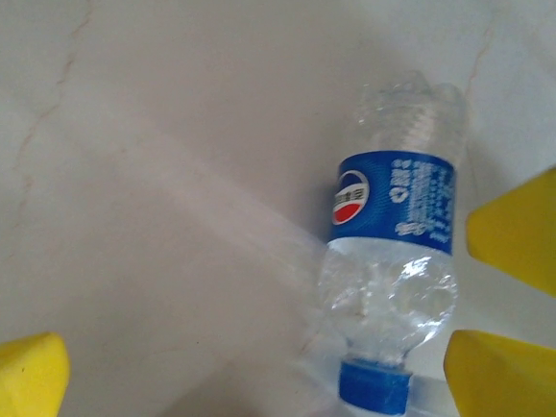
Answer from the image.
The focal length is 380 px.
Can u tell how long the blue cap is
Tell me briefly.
2.8 cm or so.
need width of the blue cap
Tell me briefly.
Maybe 1.9 cm.
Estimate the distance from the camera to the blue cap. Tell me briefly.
15.6 cm from the camera.
